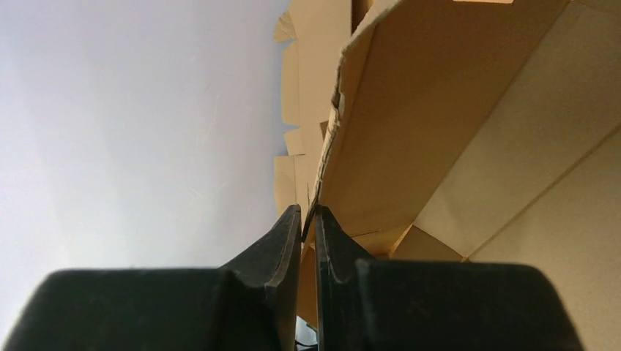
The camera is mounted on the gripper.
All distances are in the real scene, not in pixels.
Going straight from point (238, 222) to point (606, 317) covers 70.7 cm.
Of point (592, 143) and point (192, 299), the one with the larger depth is point (592, 143).
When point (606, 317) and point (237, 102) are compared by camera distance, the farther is point (237, 102).
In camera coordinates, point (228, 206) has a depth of 76.6 cm.
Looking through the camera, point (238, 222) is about 78.6 cm away.
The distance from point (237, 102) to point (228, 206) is 25.2 cm.
